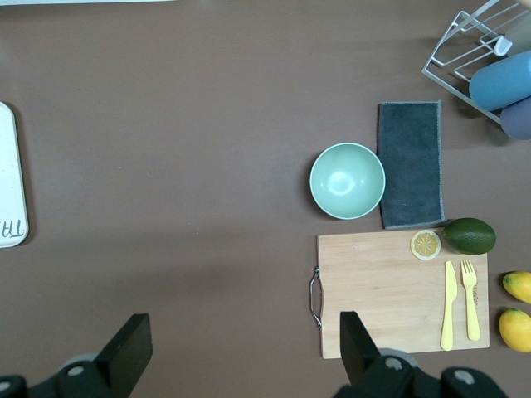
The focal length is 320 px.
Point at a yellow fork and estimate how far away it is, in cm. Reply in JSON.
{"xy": [470, 298], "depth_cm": 61.3}
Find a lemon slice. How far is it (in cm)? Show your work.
Position in the image: (426, 245)
Endpoints: (425, 230), (425, 259)
Apparent size = 259 - 230 = 29 px
True size: about 5.7 cm
Distance = focal length * true size / apparent size = 320 * 5.7 / 29 = 62.9 cm
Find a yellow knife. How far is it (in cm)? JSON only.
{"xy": [450, 305], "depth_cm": 61.2}
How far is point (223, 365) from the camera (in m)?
0.607
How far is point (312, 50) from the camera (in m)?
0.600
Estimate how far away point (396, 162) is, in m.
0.610
